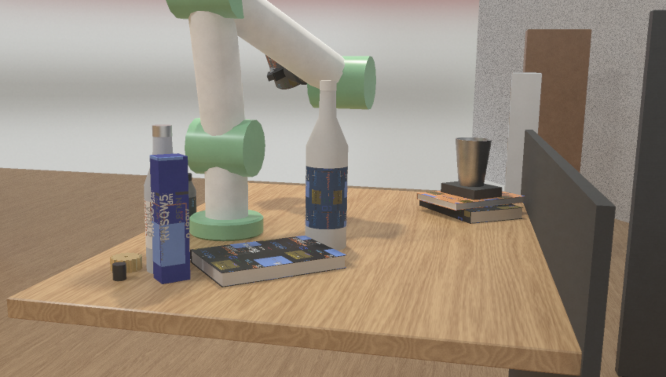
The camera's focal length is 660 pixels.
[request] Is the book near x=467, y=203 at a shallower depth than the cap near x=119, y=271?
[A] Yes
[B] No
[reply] B
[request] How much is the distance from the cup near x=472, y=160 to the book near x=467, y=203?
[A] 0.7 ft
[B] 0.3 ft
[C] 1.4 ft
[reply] B
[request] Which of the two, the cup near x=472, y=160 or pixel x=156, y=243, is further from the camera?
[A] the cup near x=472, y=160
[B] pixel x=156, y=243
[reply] A
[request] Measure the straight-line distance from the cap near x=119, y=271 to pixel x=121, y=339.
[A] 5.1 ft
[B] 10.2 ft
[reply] A
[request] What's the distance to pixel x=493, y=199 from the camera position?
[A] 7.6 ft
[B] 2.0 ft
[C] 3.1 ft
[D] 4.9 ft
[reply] D
